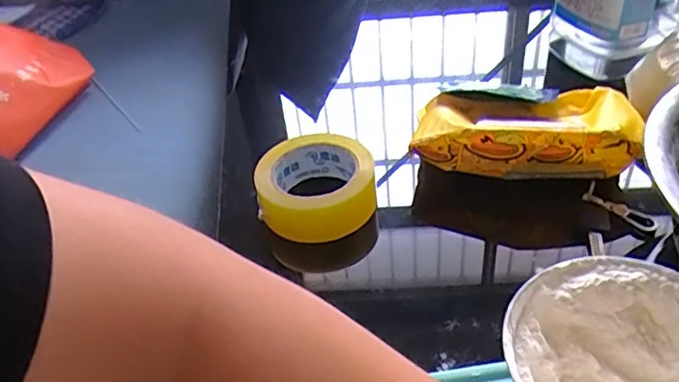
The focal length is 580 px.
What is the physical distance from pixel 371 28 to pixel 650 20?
1645 millimetres

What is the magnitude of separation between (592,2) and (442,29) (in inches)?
70.46

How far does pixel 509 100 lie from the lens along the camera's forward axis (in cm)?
57.9

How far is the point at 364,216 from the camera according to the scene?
1.720 feet

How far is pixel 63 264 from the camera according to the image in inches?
6.57

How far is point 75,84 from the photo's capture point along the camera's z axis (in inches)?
33.62

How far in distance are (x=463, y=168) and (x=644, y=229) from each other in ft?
0.52

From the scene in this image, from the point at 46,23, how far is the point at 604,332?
107.3 centimetres

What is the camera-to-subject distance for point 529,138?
0.50 metres

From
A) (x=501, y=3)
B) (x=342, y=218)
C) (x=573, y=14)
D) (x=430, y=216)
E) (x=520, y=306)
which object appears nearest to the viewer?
(x=520, y=306)

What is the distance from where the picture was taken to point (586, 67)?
0.83 meters

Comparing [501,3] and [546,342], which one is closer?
[546,342]

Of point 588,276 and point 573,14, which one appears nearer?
point 588,276

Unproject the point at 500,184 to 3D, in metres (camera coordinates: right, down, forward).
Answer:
(0.152, -0.006, 0.551)

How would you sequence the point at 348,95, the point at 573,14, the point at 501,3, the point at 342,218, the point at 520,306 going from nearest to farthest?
the point at 520,306 < the point at 342,218 < the point at 573,14 < the point at 501,3 < the point at 348,95

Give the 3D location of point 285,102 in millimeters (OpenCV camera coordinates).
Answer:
(-198, -324, 2129)

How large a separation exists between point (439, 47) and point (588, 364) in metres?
2.25

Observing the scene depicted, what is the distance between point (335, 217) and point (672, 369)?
0.890 feet

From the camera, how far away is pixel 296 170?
56.5 cm

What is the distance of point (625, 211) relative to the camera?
50.1 cm

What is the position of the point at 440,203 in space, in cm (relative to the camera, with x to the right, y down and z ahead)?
(9.9, 1.2, 56.8)

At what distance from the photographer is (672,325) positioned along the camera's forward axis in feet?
1.23

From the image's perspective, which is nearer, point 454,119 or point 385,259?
point 454,119
